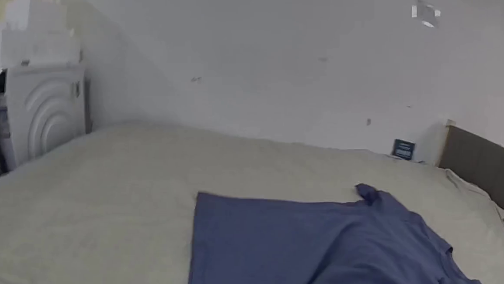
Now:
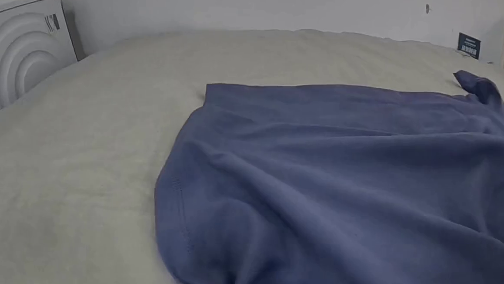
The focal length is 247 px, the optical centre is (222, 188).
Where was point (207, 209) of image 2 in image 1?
[200, 249]
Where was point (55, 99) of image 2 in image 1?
[92, 170]
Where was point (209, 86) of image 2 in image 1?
[200, 194]
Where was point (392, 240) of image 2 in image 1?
[268, 266]
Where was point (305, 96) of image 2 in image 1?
[247, 205]
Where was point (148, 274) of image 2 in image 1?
[178, 269]
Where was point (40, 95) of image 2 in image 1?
[72, 158]
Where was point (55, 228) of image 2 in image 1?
[129, 250]
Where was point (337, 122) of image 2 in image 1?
[258, 220]
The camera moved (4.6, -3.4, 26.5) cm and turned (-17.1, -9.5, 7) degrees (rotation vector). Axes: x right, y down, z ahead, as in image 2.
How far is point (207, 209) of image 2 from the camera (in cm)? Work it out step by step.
Match in image 1: (200, 249)
Lens distortion: small
Without the rotation = (200, 249) rotated by (17.1, 9.5, -7) degrees = (244, 174)
Disparity in x = 244 - 207 = 37 px
Pixels from centre = 244 - 222 = 22 px
Depth = (focal length * move right - pixels from centre * move ahead) / disparity = (247 * 4.6 - 22 * 26.5) / 37 = (1136.2 - 583) / 37 = 553.2 / 37 = 15.0 cm
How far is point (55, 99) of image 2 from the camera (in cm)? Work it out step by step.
Match in image 1: (92, 170)
Lens distortion: too large to triangulate
Depth by eye ~ 38.9 cm
